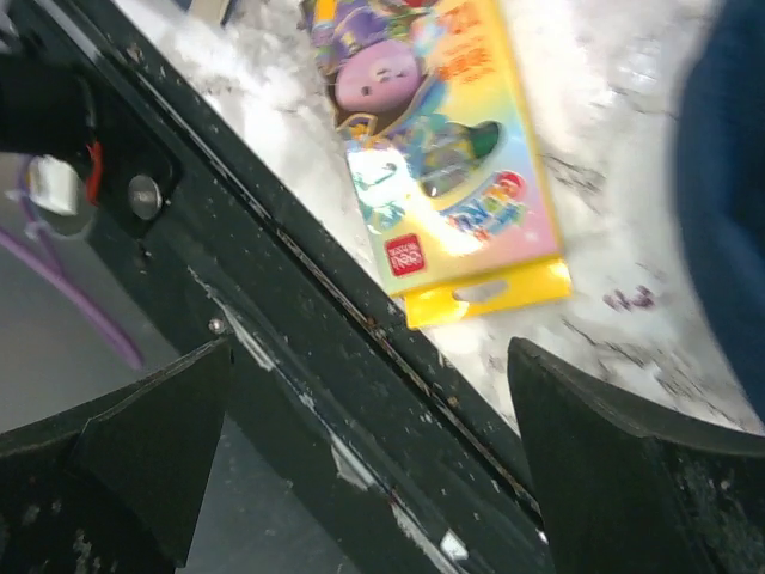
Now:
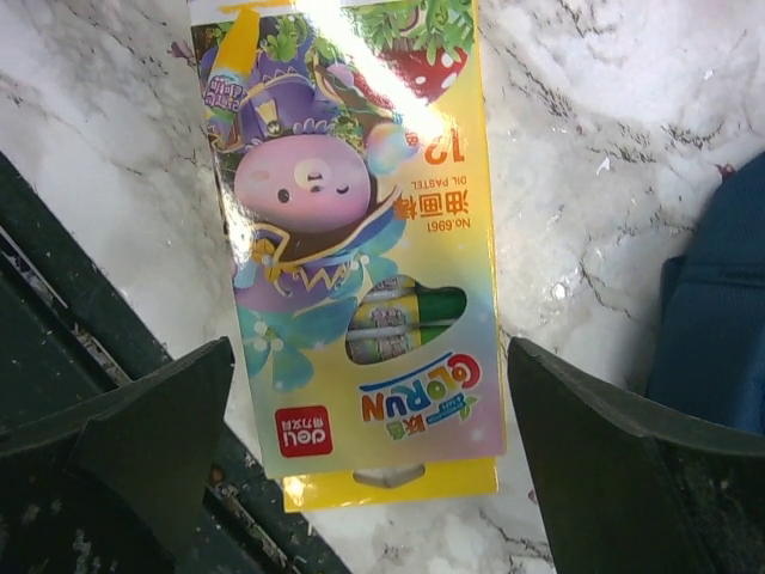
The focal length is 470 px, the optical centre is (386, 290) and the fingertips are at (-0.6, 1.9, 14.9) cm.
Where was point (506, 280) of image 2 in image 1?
[546, 113]
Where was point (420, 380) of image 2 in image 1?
[476, 199]
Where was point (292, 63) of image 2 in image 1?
[357, 2]
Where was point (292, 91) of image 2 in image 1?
[359, 19]
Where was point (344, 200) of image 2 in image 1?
[402, 81]
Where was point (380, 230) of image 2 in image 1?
[429, 94]
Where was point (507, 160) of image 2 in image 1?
[527, 16]
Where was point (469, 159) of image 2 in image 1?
[482, 20]
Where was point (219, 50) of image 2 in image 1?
[316, 10]
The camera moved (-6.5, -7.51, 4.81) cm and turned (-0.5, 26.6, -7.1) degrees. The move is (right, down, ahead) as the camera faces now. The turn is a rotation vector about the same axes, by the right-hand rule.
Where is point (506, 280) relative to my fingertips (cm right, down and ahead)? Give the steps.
Same point in image 1: (546, 113)
Lens distortion: small
Without the rotation = (546, 113) rotated by (0.5, -26.6, 7.1) degrees = (342, 125)
Shift in x = 342 − 506 = -164 px
Pixels from centre = 342 − 386 = -44 px
Depth = (focal length × move right − pixels from centre × move ahead) ÷ shift = (470 × (-6.5) − (-44) × 4.81) ÷ (-164) = (-3055 − (-211.64)) ÷ (-164) = -2843.36 ÷ (-164) = 17.3 cm
Right of the camera = (x − centre x) × depth ÷ focal length = (506 − 386) × 17.3 ÷ 470 = 4.4 cm
Down from the camera = (y − centre y) × depth ÷ focal length = (280 − 290) × 17.3 ÷ 470 = -0.4 cm
From the fingertips = (right, down, depth) − fingertips = (4.4, -0.4, 17.3) − (-0.6, 1.9, 14.9) = (5.0, -2.3, 2.4) cm
Between the fingers? no
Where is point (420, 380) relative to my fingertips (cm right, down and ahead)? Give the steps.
Same point in image 1: (476, 199)
Lens distortion: small
Without the rotation = (476, 199) rotated by (0.5, -26.6, 7.1) degrees = (265, 191)
Shift in y = 191 − 380 = -189 px
Pixels from centre = 191 − 290 = -99 px
Depth = (focal length × move down − pixels from centre × move ahead) ÷ shift = (470 × (-7.51) − (-99) × 4.81) ÷ (-189) = (-3529.7 − (-476.19)) ÷ (-189) = -3053.51 ÷ (-189) = 16.2 cm
Right of the camera = (x − centre x) × depth ÷ focal length = (420 − 386) × 16.2 ÷ 470 = 1.2 cm
Down from the camera = (y − centre y) × depth ÷ focal length = (380 − 290) × 16.2 ÷ 470 = 3.1 cm
From the fingertips = (right, down, depth) − fingertips = (1.2, 3.1, 16.2) − (-0.6, 1.9, 14.9) = (1.8, 1.2, 1.3) cm
Between the fingers? maybe
